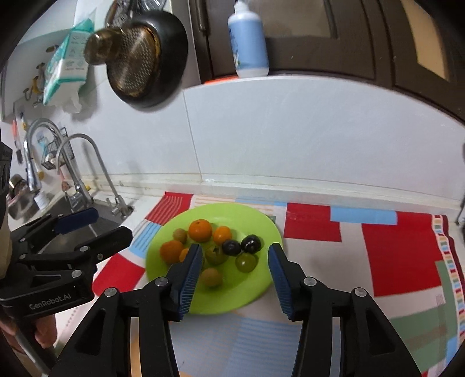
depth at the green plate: 207 millimeters
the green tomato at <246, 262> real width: 28 millimeters
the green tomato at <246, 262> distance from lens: 226 millimeters
